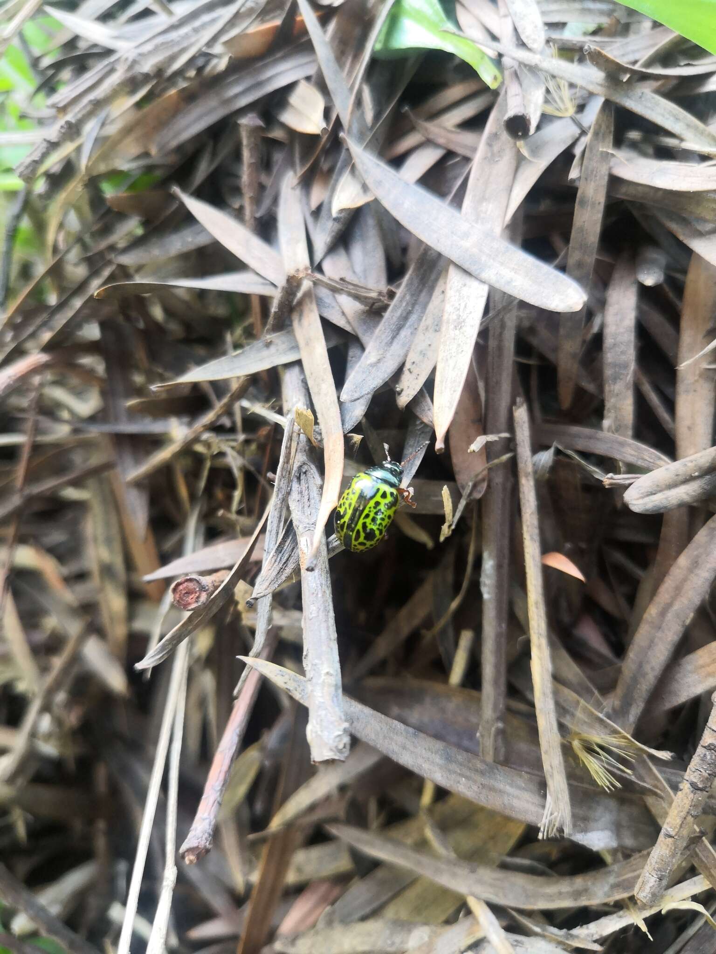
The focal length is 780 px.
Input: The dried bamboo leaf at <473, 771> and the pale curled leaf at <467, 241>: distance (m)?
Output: Close to 0.053 m.
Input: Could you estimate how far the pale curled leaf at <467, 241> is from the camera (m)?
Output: Its depth is about 0.077 m.
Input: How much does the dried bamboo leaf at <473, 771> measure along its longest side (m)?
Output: Probably 0.044 m.
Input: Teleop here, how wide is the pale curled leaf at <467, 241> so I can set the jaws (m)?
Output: About 0.004 m, judging by the image.
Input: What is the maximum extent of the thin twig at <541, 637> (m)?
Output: around 0.043 m
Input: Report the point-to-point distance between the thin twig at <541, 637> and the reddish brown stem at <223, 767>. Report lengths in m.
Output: 0.035 m
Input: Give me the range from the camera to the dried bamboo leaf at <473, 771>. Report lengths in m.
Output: 0.079 m.
